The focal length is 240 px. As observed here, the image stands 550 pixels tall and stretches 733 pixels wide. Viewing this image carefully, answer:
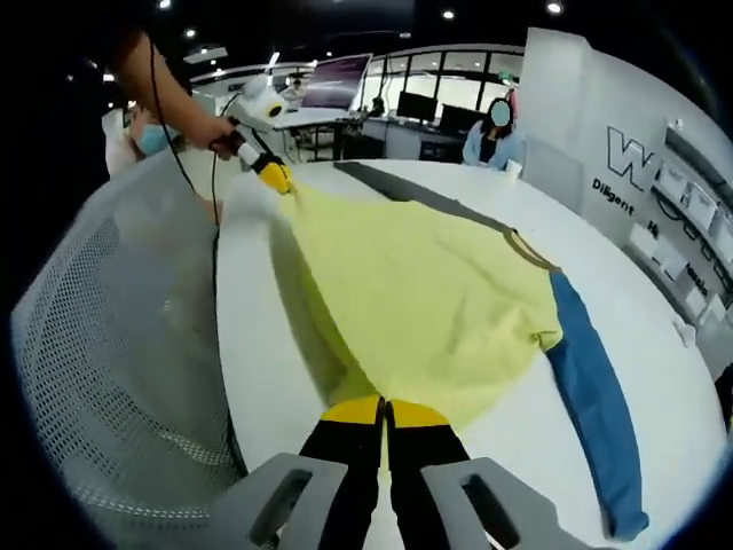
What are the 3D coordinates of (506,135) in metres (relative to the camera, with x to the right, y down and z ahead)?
(1.035, -1.232, 1.504)

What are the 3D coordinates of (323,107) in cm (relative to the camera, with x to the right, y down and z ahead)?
(-19.8, -62.3, 65.7)

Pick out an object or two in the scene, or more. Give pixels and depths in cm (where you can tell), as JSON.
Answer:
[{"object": "shirt", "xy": [425, 298], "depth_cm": 24.9}, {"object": "dark sleeve", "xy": [425, 195], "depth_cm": 48.5}, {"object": "grey mesh chair", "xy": [115, 344]}, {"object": "blue sleeve", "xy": [590, 390]}, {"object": "table", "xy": [641, 298]}]

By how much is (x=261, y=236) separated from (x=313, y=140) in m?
4.320

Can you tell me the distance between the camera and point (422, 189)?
51.5 cm

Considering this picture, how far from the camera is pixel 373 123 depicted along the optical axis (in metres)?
2.349

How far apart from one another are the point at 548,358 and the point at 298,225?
0.353m

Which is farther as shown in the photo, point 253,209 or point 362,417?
point 253,209

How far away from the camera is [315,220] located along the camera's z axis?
329 millimetres

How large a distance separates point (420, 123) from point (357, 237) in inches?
112.97

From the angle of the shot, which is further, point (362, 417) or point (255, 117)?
point (255, 117)

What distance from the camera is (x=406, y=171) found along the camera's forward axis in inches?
24.35

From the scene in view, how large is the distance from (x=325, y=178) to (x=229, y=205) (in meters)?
0.224

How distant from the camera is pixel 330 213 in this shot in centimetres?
35.2

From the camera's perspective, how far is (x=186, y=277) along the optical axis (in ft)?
0.639

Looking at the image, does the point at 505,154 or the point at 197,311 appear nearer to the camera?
the point at 197,311

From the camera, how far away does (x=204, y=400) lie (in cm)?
13.3

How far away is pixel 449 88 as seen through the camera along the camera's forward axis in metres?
3.028
